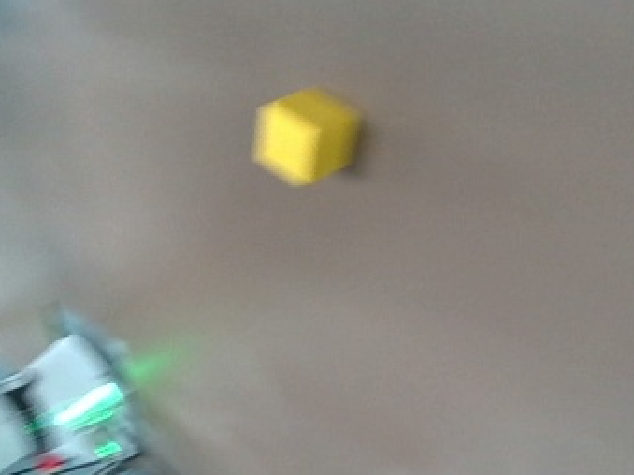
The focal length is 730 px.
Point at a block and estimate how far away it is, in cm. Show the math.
Position in the image: (307, 131)
Edge pixels: (257, 137), (358, 137)
Size in pixels = 358 - 257 = 101 px
Physical size ≈ 7.7 cm
Depth = focal length · physical size / size in pixels = 730 · 7.7 / 101 = 55.7 cm
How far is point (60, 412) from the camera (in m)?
0.995
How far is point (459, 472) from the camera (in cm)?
66.7
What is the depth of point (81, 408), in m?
1.005
